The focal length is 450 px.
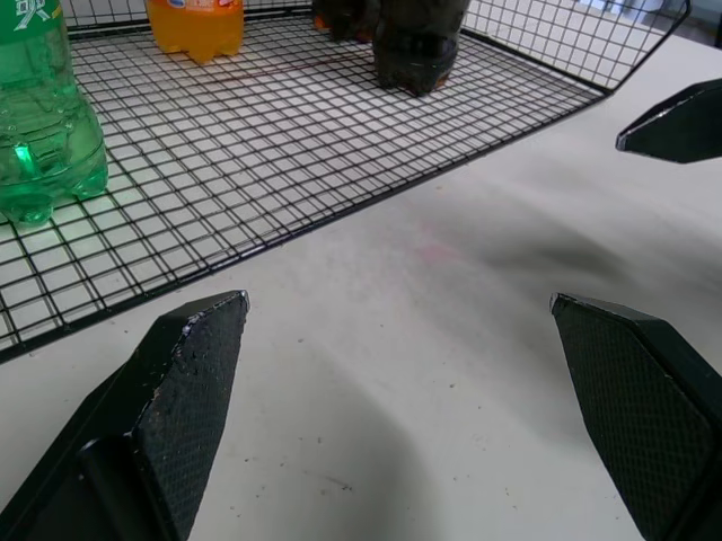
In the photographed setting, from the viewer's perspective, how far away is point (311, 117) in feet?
0.89

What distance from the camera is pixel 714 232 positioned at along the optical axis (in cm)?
23.6

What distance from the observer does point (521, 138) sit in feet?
0.94

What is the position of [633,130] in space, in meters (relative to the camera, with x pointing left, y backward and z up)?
(-0.098, -0.157, 0.051)

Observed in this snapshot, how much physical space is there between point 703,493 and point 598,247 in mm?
176

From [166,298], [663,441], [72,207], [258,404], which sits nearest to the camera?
[663,441]

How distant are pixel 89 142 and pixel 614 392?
19.9cm

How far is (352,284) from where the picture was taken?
0.581 feet

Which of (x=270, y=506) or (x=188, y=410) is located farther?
(x=270, y=506)

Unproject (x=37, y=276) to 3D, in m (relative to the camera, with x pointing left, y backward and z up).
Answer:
(0.121, -0.165, -0.001)

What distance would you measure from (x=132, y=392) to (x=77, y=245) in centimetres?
14.6

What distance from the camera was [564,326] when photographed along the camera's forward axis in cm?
9.8

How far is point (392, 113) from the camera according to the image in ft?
0.95

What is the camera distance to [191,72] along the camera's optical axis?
0.30 meters

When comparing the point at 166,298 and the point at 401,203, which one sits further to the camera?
the point at 401,203

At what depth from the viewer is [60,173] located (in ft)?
0.57

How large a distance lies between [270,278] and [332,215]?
0.154 feet

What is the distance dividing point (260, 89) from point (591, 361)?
273 millimetres

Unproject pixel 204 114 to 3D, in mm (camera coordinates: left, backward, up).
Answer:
(92, -260, 93)

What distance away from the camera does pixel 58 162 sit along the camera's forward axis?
17.2cm

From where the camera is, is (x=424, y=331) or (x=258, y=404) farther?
(x=424, y=331)

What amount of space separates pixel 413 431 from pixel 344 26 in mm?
328

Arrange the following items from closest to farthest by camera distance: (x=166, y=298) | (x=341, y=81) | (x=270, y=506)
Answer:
(x=270, y=506) < (x=166, y=298) < (x=341, y=81)
